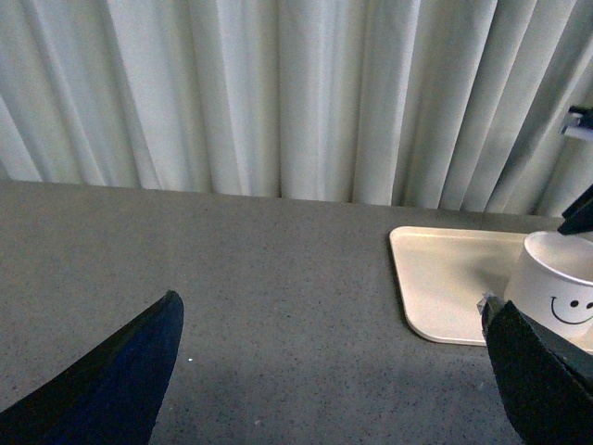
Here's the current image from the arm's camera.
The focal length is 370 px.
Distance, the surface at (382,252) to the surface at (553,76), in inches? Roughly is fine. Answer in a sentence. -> distance from the surface at (382,252) to the surface at (553,76) is roughly 14 inches
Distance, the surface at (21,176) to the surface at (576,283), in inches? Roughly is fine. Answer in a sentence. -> distance from the surface at (21,176) to the surface at (576,283) is roughly 35 inches
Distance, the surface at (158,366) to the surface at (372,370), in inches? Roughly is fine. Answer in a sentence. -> distance from the surface at (158,366) to the surface at (372,370) is roughly 13 inches
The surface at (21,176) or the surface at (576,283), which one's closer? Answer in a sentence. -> Comparing the surface at (576,283) with the surface at (21,176), the nearer to the camera is the surface at (576,283).
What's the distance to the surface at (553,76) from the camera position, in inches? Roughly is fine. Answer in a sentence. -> The estimated depth of the surface at (553,76) from the camera is 20 inches.
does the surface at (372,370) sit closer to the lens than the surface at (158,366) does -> no
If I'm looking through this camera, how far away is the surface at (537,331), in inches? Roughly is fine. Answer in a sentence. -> The z-distance from the camera to the surface at (537,331) is 3 inches.
